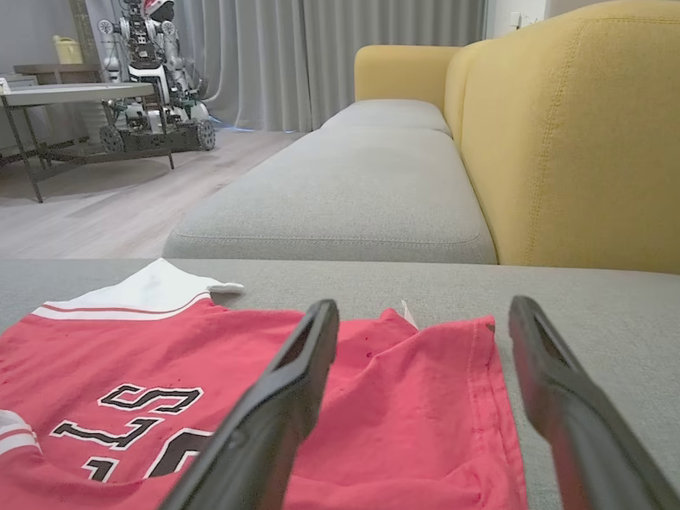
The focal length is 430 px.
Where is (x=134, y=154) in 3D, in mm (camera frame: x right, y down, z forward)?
(-1190, -588, 2769)

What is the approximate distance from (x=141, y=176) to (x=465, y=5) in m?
2.639

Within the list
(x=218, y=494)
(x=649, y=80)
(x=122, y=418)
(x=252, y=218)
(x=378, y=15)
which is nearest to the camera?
(x=218, y=494)

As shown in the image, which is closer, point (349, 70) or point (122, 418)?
point (122, 418)

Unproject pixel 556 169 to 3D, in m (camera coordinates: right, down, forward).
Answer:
(0.290, -0.117, 0.543)

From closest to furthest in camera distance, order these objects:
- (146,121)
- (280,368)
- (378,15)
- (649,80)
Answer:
(280,368) < (649,80) < (146,121) < (378,15)

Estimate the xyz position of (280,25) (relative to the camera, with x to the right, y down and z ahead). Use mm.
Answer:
(-465, -1835, 3620)

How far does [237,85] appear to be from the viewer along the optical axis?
3.892 m

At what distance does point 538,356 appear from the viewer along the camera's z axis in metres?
0.081

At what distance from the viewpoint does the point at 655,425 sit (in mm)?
240

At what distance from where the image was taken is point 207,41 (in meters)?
3.807

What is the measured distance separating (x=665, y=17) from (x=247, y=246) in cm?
65.6

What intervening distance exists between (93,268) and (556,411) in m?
0.554

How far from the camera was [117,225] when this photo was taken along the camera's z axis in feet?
5.899

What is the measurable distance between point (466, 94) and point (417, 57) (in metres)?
1.415

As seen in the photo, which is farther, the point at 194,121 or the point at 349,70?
the point at 349,70

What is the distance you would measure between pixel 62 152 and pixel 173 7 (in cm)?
147.2

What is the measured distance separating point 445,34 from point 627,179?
334.3cm

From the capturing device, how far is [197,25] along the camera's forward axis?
12.368 ft

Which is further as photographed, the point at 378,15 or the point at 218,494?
the point at 378,15

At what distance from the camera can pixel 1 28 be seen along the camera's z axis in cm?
286.6

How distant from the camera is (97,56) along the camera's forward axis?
3.288 m

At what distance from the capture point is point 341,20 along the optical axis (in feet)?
11.537
